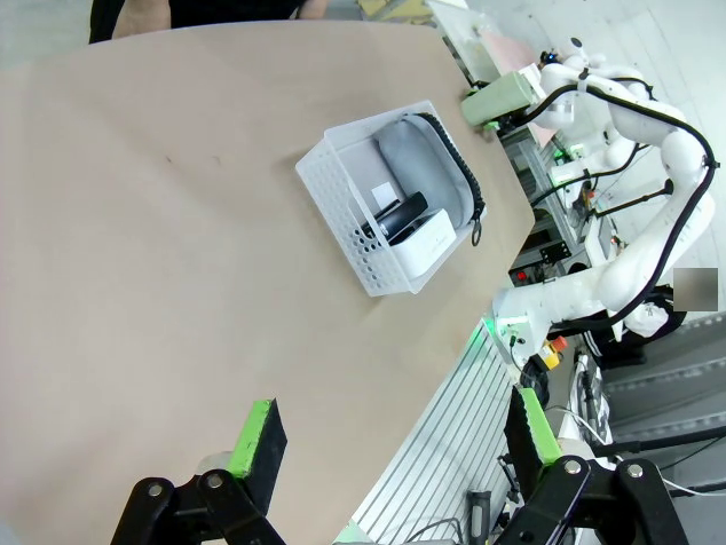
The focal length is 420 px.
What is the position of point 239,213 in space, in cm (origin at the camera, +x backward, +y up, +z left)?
(-42.6, 6.3, 13.0)

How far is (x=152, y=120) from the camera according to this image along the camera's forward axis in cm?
37.3

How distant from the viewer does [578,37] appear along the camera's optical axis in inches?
93.97

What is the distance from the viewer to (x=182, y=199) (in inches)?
14.99

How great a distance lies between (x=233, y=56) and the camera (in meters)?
0.47

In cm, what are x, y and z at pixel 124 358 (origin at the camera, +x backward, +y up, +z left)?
(-30.5, -7.2, 20.1)

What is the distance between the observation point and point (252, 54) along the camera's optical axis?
492 mm

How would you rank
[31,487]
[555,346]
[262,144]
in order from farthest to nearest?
[555,346]
[262,144]
[31,487]

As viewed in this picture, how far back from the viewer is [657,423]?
2023 mm

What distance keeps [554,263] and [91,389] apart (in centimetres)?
193.9

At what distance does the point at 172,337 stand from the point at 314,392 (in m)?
0.17

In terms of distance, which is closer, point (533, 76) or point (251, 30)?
point (251, 30)

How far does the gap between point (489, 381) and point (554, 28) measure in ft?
9.12

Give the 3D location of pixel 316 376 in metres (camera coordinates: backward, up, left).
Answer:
(-0.443, -0.113, 0.051)

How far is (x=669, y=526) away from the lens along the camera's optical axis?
6.0 centimetres

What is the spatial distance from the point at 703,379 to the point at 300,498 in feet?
9.17

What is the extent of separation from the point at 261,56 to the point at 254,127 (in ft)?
0.41

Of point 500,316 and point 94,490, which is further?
point 500,316

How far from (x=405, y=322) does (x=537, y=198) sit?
1.35 meters

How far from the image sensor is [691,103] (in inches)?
81.87

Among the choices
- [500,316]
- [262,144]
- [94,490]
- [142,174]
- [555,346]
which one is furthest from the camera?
[555,346]

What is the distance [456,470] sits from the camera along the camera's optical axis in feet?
2.58

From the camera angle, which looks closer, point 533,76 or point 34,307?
point 34,307
